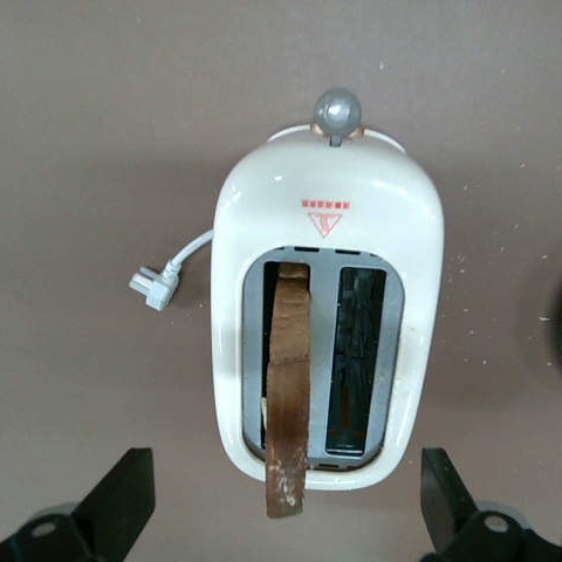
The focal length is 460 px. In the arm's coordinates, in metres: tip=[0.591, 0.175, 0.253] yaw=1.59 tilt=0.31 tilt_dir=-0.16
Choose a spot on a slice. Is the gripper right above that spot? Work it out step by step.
Slice: pixel (287, 386)
Spot straight below the gripper: (297, 401)
Offset right in the image ≈ -0.005 m
Offset up in the image ≈ 0.004 m
Image right, in the arm's axes = (cos(yaw), sin(yaw)) = (cos(1.59), sin(1.59)) = (-0.019, 1.000)
Image up, in the arm's axes = (-sin(yaw), cos(yaw)) = (-1.000, -0.019)
Move = offset right × image right + offset up × image up = -0.005 × (-0.019, 1.000) + 0.004 × (-1.000, -0.019) = (-0.004, -0.005) m
New position = tip + move = (0.591, 0.175) + (-0.004, -0.005) = (0.587, 0.170) m
Distance to move = √((-0.004)² + (-0.005)²) = 0.006 m
Lined up (within 0.02 m)? 0.006 < 0.02, so yes
